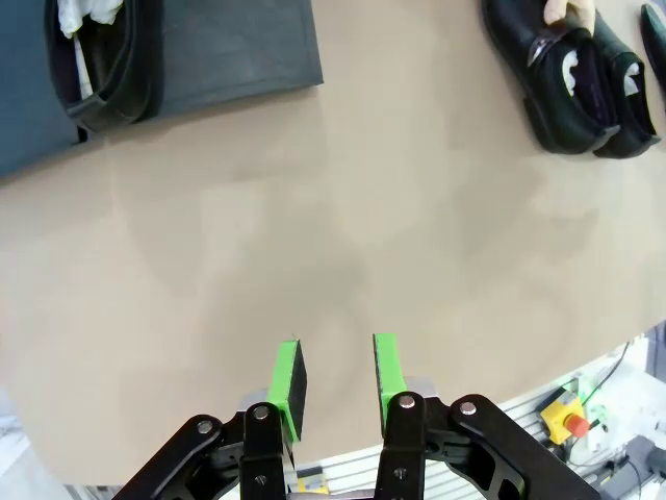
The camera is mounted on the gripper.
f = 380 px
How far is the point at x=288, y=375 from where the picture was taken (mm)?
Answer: 122
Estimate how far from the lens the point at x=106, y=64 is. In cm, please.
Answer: 22.6
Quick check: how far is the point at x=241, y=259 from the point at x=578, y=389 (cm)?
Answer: 67.9
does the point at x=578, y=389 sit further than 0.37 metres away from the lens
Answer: Yes.
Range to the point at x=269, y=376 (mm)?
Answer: 385
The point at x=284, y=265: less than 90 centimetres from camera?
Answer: Yes.
